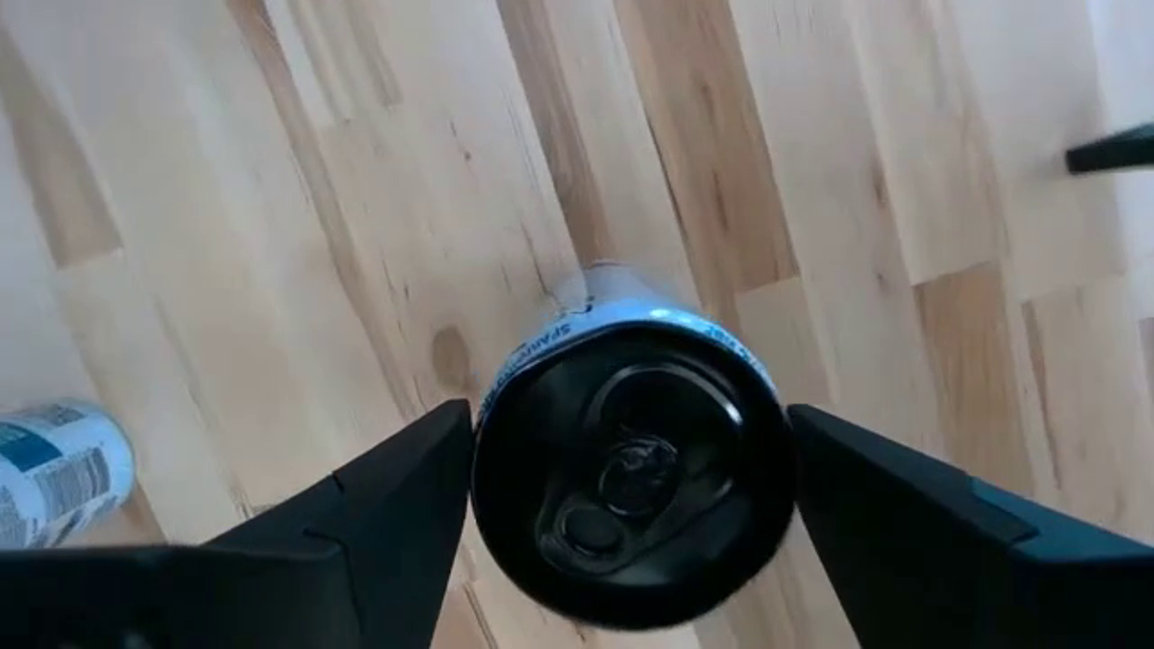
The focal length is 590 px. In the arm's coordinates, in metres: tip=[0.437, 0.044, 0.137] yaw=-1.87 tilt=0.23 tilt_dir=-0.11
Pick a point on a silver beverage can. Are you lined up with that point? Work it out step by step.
Silver beverage can: pixel (631, 458)
Going straight down, the gripper lands at: (645, 424)
Gap right in the picture ~ -0.003 m
Gap up in the picture ~ -0.001 m
Picture right, in the arm's axes = (cos(yaw), sin(yaw)) = (cos(-1.87), sin(-1.87)) = (-0.295, -0.956)
Picture up, in the arm's axes = (-sin(yaw), cos(yaw)) = (0.956, -0.295)
Move = gap right * picture right + gap up * picture up = -0.003 * (-0.295, -0.956) + (-0.001) * (0.956, -0.295) = (0.000, 0.003) m
Goal = tip + move = (0.437, 0.044) + (0.000, 0.003) = (0.437, 0.047) m
Distance to move = sqrt(0.000**2 + 0.003**2) = 0.003 m
Lined up (within 0.02 m)? 0.003 < 0.02, so yes
